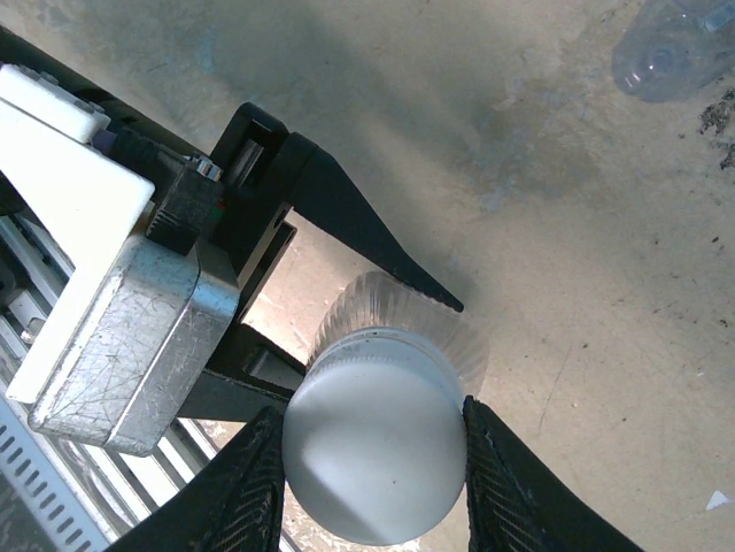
The point at (x=454, y=482) sits 9.3 cm from the camera.
Given the point at (x=451, y=446) and the point at (x=33, y=29), the farther one from the lens is the point at (x=33, y=29).
The point at (x=238, y=238) is at a depth of 14.6 cm.
The camera sees the point at (x=704, y=102) at a depth of 26.8 cm.
